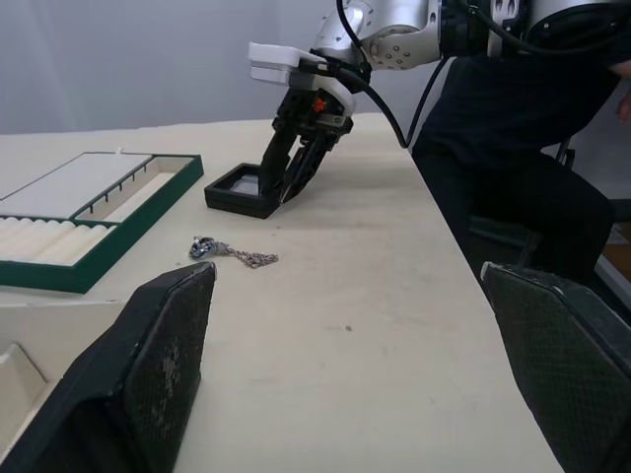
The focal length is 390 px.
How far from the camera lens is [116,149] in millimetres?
533

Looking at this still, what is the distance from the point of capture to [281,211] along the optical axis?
0.359 metres

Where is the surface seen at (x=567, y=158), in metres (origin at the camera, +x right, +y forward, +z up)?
(0.704, 1.070, 0.218)

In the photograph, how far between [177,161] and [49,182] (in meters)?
0.129

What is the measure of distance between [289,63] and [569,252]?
0.873 meters

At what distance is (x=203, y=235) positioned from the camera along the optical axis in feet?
1.098

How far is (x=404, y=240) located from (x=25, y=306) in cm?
24.5

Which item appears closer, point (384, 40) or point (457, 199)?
point (384, 40)

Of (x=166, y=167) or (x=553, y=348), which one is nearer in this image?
(x=553, y=348)

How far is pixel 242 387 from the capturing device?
203 millimetres

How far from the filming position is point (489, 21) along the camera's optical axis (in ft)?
0.985

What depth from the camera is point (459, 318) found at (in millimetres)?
235

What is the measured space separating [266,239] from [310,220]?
0.045m

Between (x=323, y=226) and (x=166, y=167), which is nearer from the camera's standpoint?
(x=323, y=226)

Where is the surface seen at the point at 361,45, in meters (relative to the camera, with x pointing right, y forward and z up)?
(0.040, 0.334, 0.165)

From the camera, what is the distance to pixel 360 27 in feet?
1.083

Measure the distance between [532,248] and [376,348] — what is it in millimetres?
871

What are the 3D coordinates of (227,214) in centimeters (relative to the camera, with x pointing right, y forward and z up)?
(-8.2, 36.3, 2.0)

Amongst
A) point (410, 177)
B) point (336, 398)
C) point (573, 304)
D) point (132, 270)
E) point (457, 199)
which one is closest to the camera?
point (573, 304)

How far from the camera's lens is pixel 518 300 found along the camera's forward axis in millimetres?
82

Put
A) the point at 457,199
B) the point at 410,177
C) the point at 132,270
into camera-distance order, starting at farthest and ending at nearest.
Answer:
1. the point at 457,199
2. the point at 410,177
3. the point at 132,270

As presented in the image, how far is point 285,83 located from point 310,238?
0.125 m

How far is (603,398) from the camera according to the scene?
0.199ft
